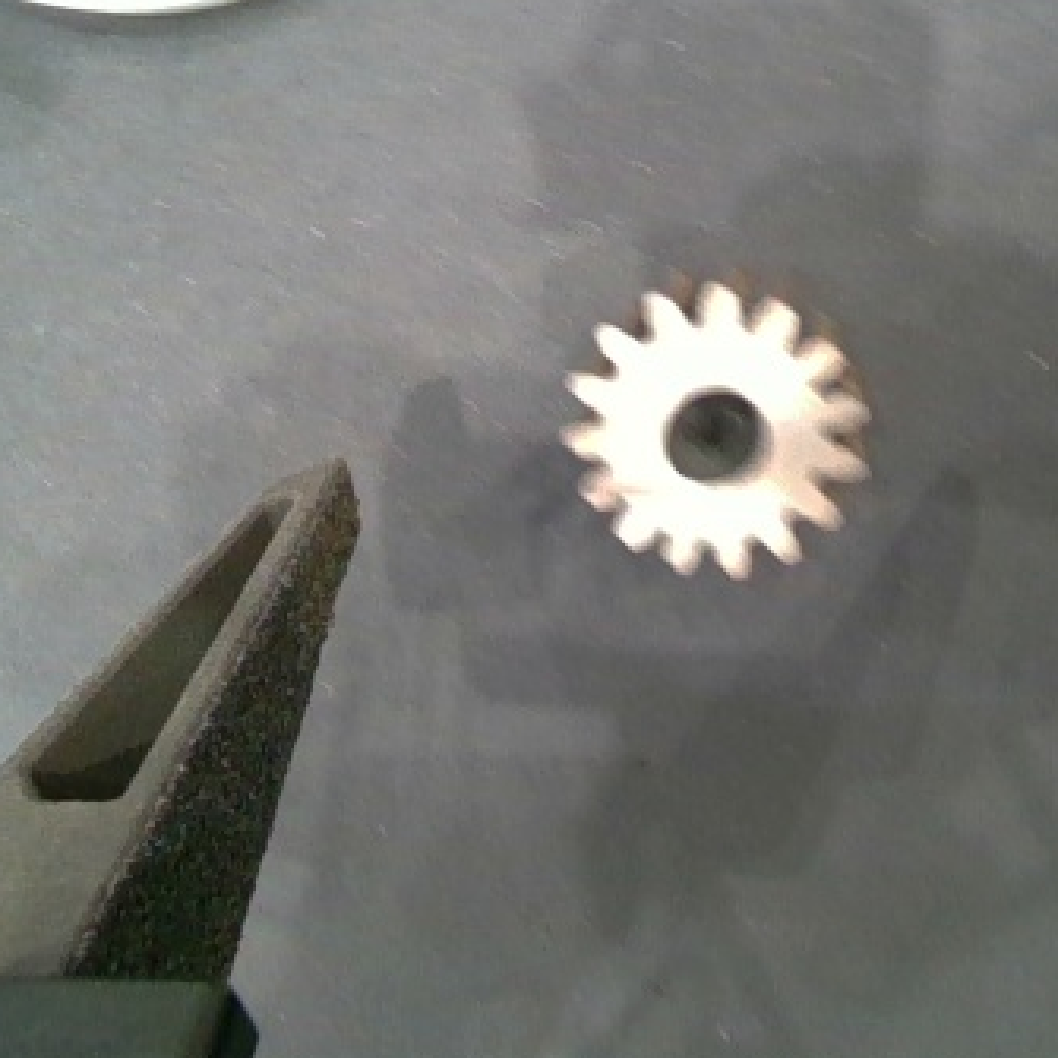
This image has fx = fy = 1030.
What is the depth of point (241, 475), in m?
0.18
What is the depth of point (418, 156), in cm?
15.9
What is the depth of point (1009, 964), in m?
0.21
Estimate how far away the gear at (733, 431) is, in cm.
14.9
